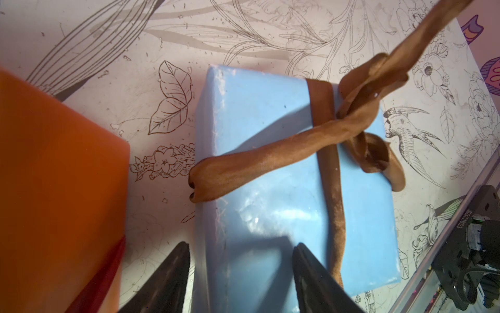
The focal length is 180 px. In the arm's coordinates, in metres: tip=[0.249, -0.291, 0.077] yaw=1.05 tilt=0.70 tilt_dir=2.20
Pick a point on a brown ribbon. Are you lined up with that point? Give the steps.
Brown ribbon: pixel (257, 160)
Spot straight below the gripper: (242, 252)
Gap right in the picture ≈ 0.002 m
Gap up in the picture ≈ 0.046 m
Picture right, in the arm's axes = (cos(yaw), sin(yaw)) = (cos(1.05), sin(1.05)) = (0.498, 0.867)
Picture up, in the arm's axes = (-sin(yaw), cos(yaw)) = (-0.867, 0.498)
Move = gap right × picture right + gap up × picture up = 0.002 × (0.498, 0.867) + 0.046 × (-0.867, 0.498) = (-0.039, 0.025) m
New position = tip + move = (0.249, -0.291) + (-0.039, 0.025) = (0.210, -0.266) m
Length of the move = √((-0.039)² + 0.025²) = 0.046 m
Lined up (within 0.02 m)? 0.046 ≥ 0.02, so no
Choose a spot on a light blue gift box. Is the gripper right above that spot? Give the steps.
Light blue gift box: pixel (257, 113)
Spot straight below the gripper: (242, 252)
Gap right in the picture ≈ 0.005 m
Gap up in the picture ≈ 0.071 m
Picture right, in the arm's axes = (cos(yaw), sin(yaw)) = (cos(1.05), sin(1.05)) = (0.498, 0.867)
Picture up, in the arm's axes = (-sin(yaw), cos(yaw)) = (-0.867, 0.498)
Move = gap right × picture right + gap up × picture up = 0.005 × (0.498, 0.867) + 0.071 × (-0.867, 0.498) = (-0.059, 0.040) m
New position = tip + move = (0.249, -0.291) + (-0.059, 0.040) = (0.190, -0.251) m
Length of the move = √((-0.059)² + 0.040²) = 0.071 m
Lined up (within 0.02 m)? 0.071 ≥ 0.02, so no
